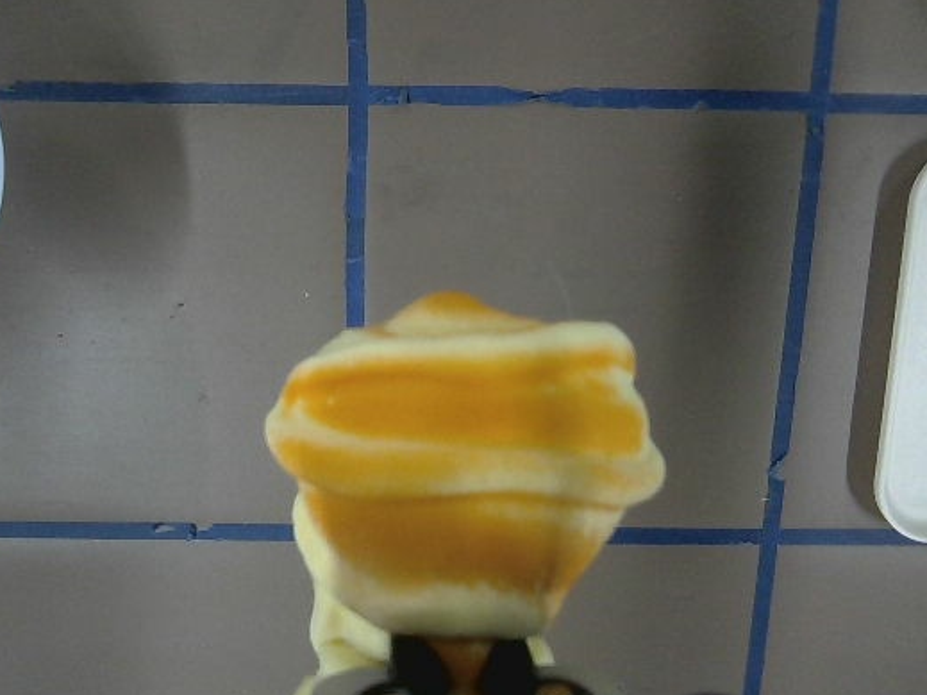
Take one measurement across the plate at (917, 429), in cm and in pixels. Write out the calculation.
True size ≈ 20.0 cm
Edges: (915, 183), (915, 538)
Apparent size = 538 − 183 = 355 px
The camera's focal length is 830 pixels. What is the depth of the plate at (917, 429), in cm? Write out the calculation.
Distance = focal length × true size ÷ apparent size = 830 × 20.0 ÷ 355 = 46.8 cm
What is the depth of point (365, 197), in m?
0.434
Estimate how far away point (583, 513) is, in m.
0.126
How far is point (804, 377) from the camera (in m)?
0.455
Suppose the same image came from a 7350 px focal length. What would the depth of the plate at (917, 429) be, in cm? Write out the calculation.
Distance = focal length × true size ÷ apparent size = 7350 × 20.0 ÷ 355 = 414.1 cm
